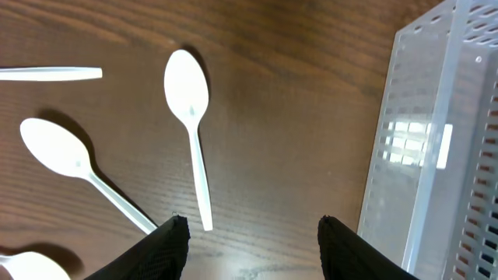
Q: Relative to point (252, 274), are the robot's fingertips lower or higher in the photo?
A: higher
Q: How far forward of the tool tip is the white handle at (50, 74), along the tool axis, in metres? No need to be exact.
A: approx. 0.15 metres
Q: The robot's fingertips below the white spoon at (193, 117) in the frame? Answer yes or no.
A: yes
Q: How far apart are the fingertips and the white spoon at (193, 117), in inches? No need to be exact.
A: approx. 6 inches
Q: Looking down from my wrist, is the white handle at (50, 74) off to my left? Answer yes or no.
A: yes
